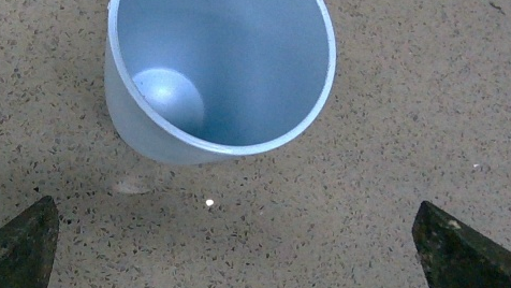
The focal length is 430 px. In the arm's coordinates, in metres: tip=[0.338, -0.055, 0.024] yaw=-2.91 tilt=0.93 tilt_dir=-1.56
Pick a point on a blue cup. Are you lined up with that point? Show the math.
Blue cup: at (221, 52)
Where the gripper would land if lowered vertically: (140, 261)
Offset right in the image ~ 0.024 m
Offset up in the image ~ 0.094 m
Image right, in the arm's axes = (cos(yaw), sin(yaw)) = (cos(-2.91), sin(-2.91)) = (-0.973, -0.230)
Image up, in the arm's axes = (-sin(yaw), cos(yaw)) = (0.230, -0.973)
Move = offset right * image right + offset up * image up = 0.024 * (-0.973, -0.230) + 0.094 * (0.230, -0.973) = (-0.002, -0.097) m
Goal = tip + move = (0.338, -0.055) + (-0.002, -0.097) = (0.336, -0.152) m
Distance to move = sqrt((-0.002)**2 + (-0.097)**2) = 0.097 m
Lined up (within 0.02 m)? 0.097 >= 0.02, so no
